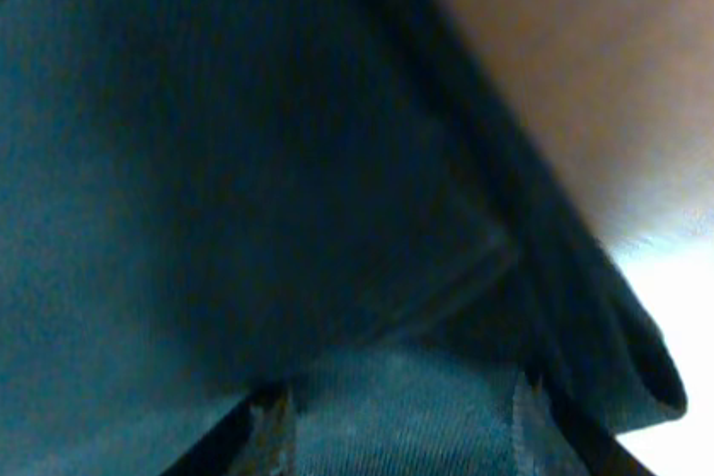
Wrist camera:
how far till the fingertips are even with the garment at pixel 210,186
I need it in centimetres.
0.8 cm

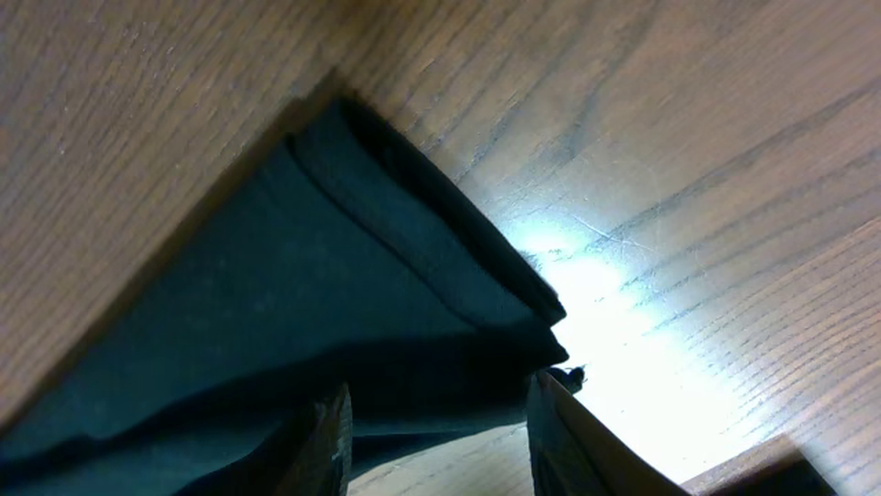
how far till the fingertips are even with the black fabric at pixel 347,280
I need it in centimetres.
8.2 cm

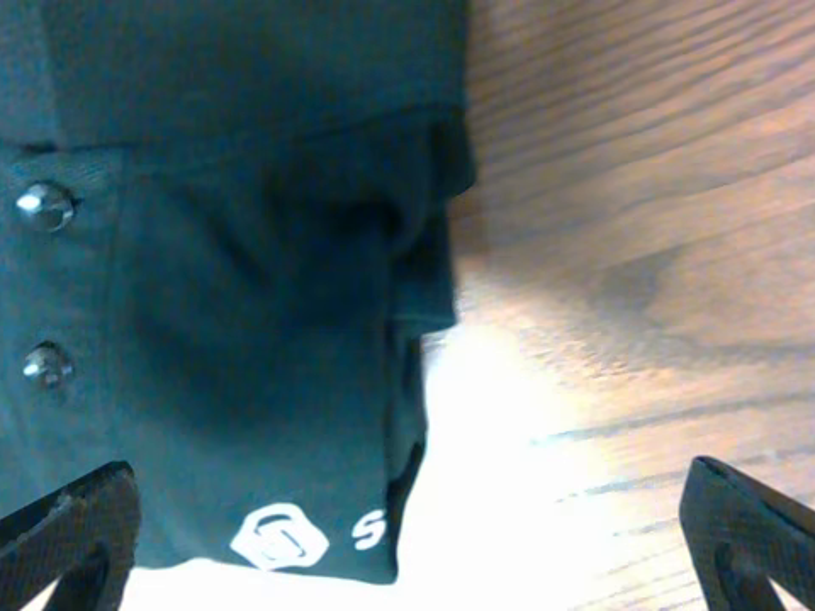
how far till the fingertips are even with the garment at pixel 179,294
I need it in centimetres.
4.8 cm

